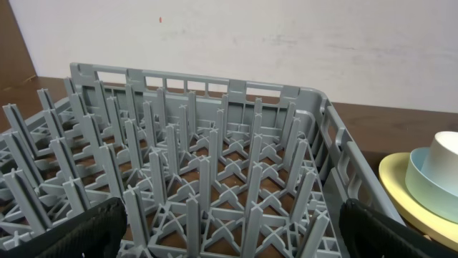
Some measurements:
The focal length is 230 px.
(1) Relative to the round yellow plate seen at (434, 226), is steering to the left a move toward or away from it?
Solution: Away from.
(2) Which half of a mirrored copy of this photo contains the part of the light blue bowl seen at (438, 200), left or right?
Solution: Left.
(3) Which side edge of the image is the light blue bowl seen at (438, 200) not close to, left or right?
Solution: Left.
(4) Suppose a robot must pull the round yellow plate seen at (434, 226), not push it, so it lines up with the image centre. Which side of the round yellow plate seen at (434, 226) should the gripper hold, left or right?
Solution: Left.
